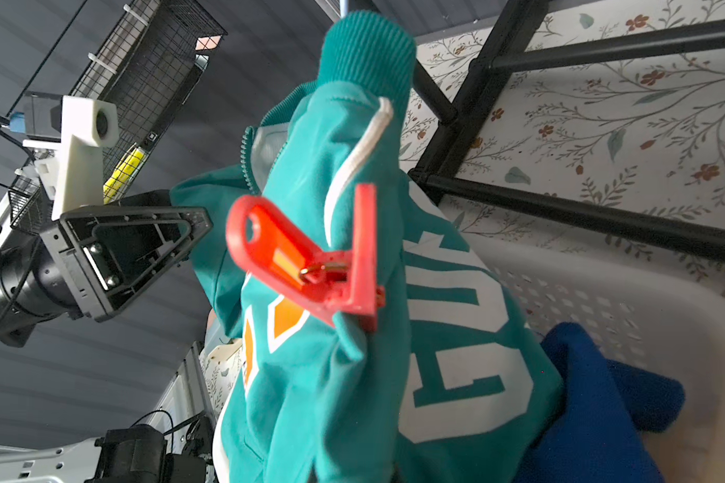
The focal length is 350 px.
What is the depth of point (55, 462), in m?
0.393
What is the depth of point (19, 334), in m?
0.277
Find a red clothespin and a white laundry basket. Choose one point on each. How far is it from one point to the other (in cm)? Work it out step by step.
Red clothespin: pixel (328, 282), depth ≈ 7.6 cm
White laundry basket: pixel (655, 321), depth ≈ 16.5 cm
Gap in the image plane ≈ 15.1 cm
Depth gap = 16.5 - 7.6 = 8.9 cm
Distance = sqrt(gap in the image plane^2 + depth gap^2) = sqrt(15.1^2 + 8.9^2) = 17.5 cm
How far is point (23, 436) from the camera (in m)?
0.632
